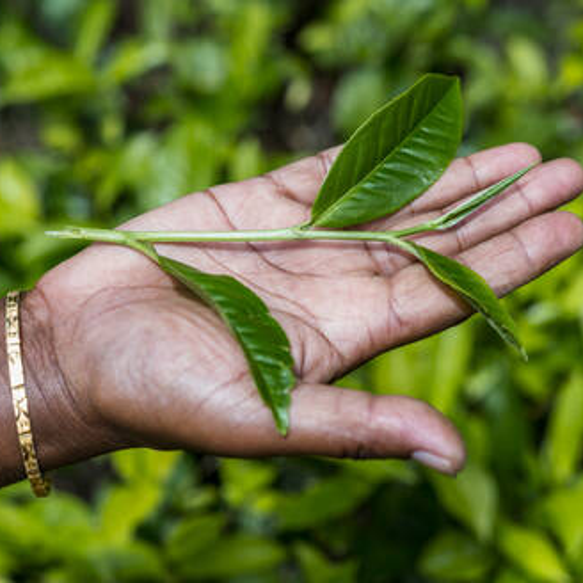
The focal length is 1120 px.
1. Farther one, pixel [283, 415] or pixel [107, 269]?
Options: pixel [107, 269] | pixel [283, 415]
pixel [107, 269]
2. From the plant stem seen at [217, 235], how far is the gold bracelet seen at [22, 397]?
Options: 1.6 inches | 3.1 inches
3.1 inches
3. If I'm looking through this camera, how far away is the gold bracelet?
Options: 46.6 inches | 30.7 inches | 13.3 inches | 20.2 inches
13.3 inches
4. How far is pixel [393, 407] located from pixel [283, 415]?
Options: 0.7 inches | 1.2 inches | 1.9 inches
1.2 inches
5. How far does the plant stem seen at [217, 235] lie from the point of view of this shot?
Options: 14.0 inches | 3.2 inches | 6.7 inches | 1.5 inches
14.0 inches
6. What distance separates pixel [393, 407] from the camera?
Options: 1.7 inches | 6.2 inches | 11.8 inches | 3.3 inches
11.8 inches
7. Estimate the real-world distance between pixel [107, 269] and pixel [306, 272].
Options: 2.5 inches | 1.3 inches | 4.9 inches | 9.8 inches
2.5 inches
8. Please report the distance between the lens and pixel [306, 272].
Options: 14.2 inches | 51.2 inches | 33.4 inches | 21.8 inches
14.2 inches
